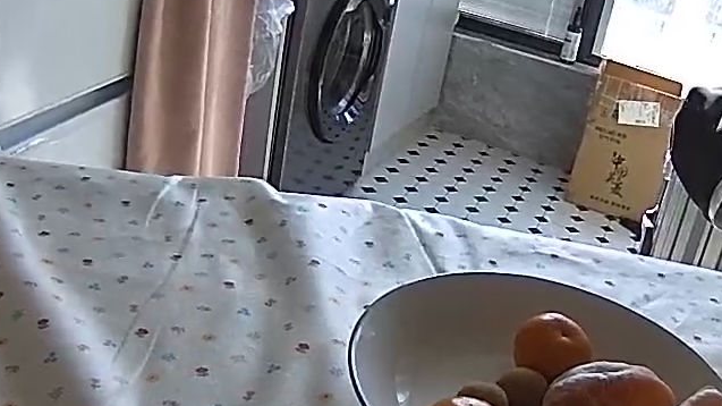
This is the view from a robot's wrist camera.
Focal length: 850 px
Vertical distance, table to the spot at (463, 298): 3cm
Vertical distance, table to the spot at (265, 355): 0cm
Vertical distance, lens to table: 26cm
